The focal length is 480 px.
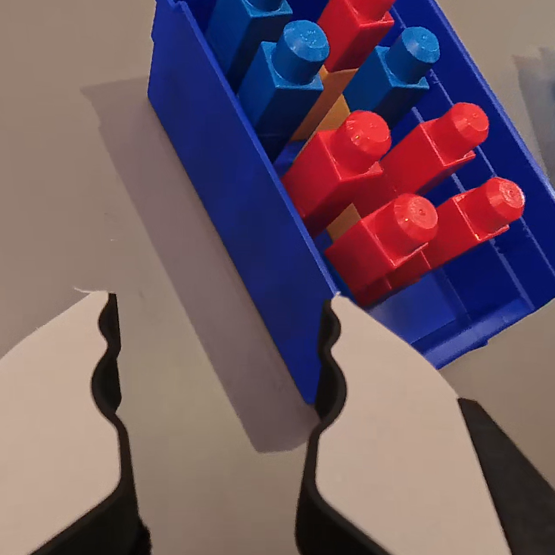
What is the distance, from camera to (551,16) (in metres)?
0.72

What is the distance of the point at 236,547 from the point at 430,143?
0.27 metres

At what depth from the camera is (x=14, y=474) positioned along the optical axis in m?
0.07

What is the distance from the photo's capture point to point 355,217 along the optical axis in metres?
0.37

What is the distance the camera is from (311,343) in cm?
29.3

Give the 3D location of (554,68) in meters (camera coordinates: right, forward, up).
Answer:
(0.332, 0.674, 0.247)

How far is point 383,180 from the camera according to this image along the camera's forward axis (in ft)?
1.13

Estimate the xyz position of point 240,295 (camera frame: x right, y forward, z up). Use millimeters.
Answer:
(-30, 346, -17)

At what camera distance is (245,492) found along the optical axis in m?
0.29

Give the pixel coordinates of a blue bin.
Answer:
[208,159]

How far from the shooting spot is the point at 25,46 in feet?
1.15

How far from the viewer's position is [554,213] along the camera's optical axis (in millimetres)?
373
